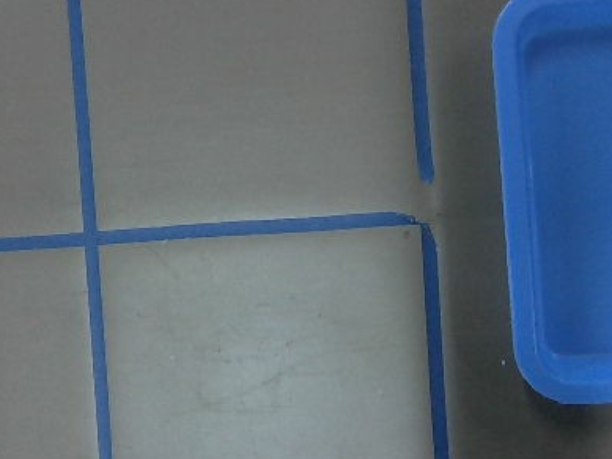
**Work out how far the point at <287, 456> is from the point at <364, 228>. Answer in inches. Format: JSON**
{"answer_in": 6.7}

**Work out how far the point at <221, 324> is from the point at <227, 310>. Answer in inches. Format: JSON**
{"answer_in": 0.4}

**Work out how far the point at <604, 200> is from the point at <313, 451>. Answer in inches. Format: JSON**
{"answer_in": 10.3}

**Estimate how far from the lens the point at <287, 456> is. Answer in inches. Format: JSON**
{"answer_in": 20.4}

